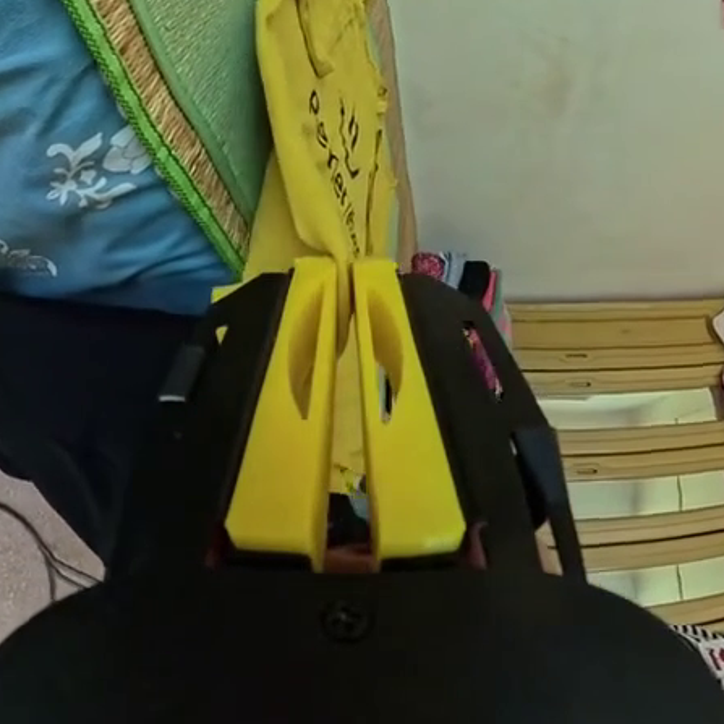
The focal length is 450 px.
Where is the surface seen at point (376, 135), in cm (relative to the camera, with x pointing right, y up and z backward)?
(3.4, 47.0, -87.3)

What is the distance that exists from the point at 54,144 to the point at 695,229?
221.7 cm

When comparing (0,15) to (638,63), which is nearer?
(0,15)

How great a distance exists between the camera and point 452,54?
1099 mm

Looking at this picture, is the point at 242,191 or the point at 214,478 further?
the point at 242,191

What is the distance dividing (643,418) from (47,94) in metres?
2.401

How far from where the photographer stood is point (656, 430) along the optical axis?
1.891 m

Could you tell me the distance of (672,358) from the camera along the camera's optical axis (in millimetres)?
1950

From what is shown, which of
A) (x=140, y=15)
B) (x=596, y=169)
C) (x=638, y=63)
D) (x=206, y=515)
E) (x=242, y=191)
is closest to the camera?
(x=206, y=515)

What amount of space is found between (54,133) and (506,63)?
1.326 m

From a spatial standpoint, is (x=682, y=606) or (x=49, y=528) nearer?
(x=49, y=528)

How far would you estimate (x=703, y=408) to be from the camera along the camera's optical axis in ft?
6.221

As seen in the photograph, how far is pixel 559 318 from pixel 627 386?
47.7 centimetres

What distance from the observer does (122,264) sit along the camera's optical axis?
0.293 m

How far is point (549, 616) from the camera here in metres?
0.054

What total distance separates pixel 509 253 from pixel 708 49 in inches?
46.11

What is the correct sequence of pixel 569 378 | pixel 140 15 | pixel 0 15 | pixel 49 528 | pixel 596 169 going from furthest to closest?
pixel 569 378, pixel 596 169, pixel 49 528, pixel 140 15, pixel 0 15

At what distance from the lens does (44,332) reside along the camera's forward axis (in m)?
0.358

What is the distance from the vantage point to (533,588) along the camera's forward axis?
2.24 inches

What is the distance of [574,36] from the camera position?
38.77 inches

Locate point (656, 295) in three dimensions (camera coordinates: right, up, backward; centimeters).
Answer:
(155.3, 28.7, -210.0)

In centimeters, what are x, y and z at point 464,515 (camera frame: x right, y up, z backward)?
(1.6, -2.5, -7.1)

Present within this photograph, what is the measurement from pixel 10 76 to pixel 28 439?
0.980ft
